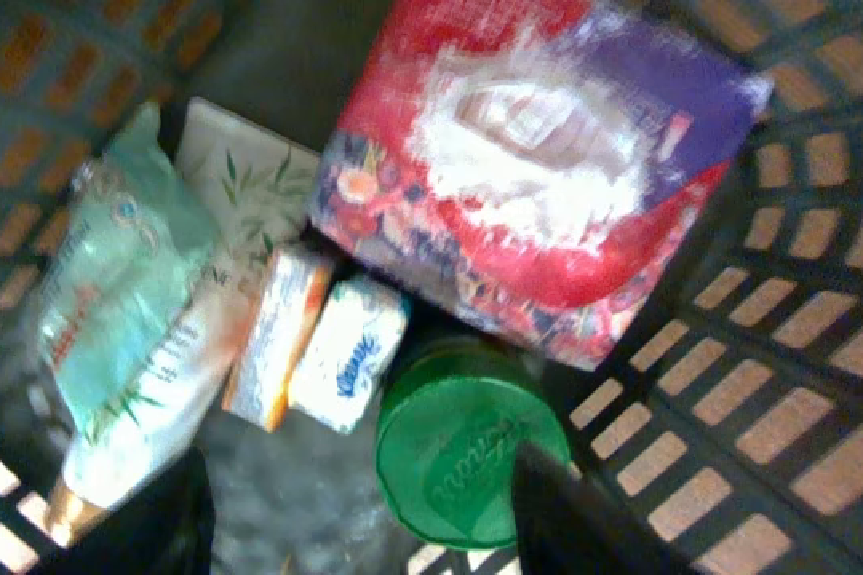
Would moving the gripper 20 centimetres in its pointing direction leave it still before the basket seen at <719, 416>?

no

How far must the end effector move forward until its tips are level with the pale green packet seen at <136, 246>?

11.8 centimetres

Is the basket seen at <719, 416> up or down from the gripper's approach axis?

down

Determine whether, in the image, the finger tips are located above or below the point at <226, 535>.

above

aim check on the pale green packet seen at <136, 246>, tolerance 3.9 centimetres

no

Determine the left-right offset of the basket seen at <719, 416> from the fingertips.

12.1 centimetres right

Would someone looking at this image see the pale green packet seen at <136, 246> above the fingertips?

yes

